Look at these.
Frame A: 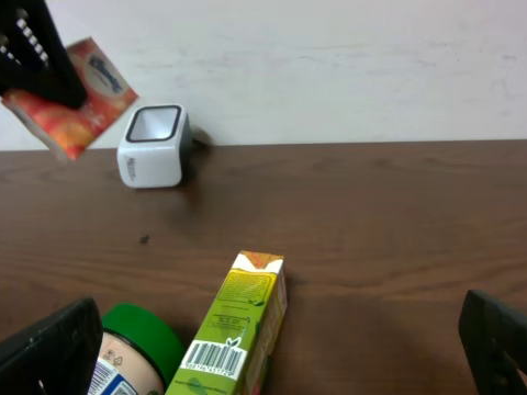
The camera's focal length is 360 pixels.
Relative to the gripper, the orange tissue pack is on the left.
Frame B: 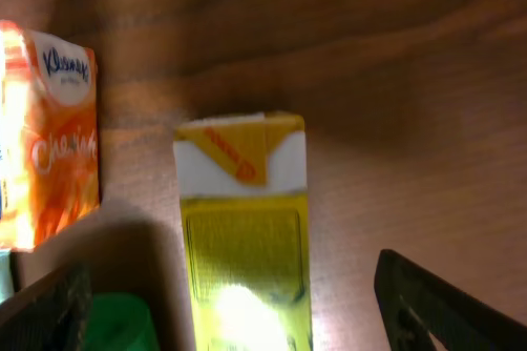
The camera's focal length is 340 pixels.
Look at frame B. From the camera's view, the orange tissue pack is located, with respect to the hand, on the left.
